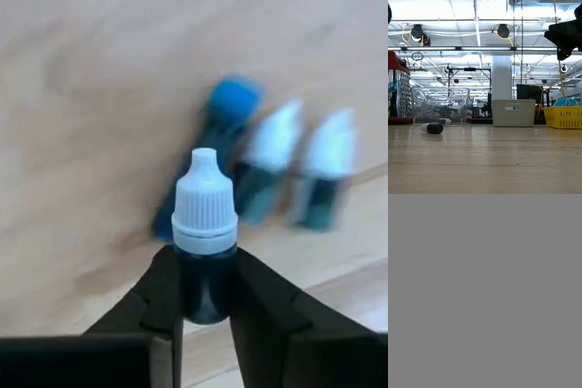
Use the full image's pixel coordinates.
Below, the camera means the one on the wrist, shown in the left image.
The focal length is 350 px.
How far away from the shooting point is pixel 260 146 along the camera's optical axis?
14.0cm

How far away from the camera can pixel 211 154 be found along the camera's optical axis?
9.1cm

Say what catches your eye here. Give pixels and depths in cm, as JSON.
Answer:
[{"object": "small dropper bottle", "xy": [206, 231], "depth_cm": 8.6}]

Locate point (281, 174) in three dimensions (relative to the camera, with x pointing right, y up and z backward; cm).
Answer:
(3.8, 0.9, -15.7)

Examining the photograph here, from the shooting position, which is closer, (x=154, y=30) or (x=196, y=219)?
(x=196, y=219)

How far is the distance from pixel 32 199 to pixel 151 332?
103mm

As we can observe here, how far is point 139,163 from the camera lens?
14.4 cm

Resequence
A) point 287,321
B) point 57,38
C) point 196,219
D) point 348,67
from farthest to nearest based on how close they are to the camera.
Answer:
1. point 348,67
2. point 57,38
3. point 196,219
4. point 287,321

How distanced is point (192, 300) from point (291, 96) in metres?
0.10

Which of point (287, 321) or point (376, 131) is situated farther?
point (376, 131)

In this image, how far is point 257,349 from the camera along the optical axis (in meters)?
0.07

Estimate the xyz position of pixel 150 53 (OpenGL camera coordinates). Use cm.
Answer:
(-1.7, 5.4, -13.4)

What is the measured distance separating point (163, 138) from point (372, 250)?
117 mm

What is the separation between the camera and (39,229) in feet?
0.47

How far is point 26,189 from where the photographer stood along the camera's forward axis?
0.14 meters

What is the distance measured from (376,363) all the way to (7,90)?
0.458 feet

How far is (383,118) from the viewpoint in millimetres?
159

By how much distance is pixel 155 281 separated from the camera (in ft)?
0.26
